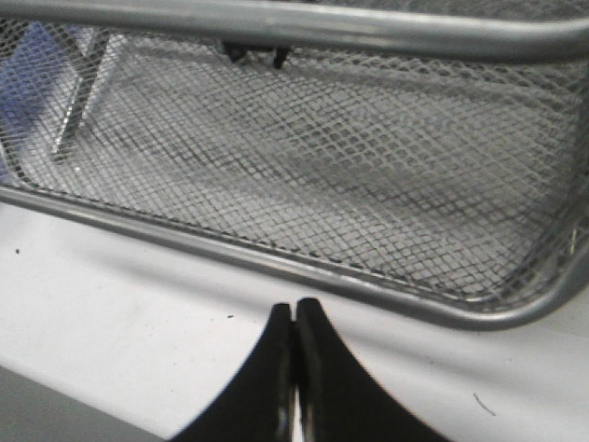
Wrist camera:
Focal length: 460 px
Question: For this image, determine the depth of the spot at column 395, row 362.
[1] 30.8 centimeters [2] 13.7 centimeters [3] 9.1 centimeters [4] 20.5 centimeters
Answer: 4

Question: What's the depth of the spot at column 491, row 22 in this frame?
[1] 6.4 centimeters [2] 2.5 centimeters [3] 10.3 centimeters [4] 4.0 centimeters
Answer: 1

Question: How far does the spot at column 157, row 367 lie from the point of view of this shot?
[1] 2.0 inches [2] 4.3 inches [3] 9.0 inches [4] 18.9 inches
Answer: 3

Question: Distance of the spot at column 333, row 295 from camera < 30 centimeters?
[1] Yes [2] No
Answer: 1

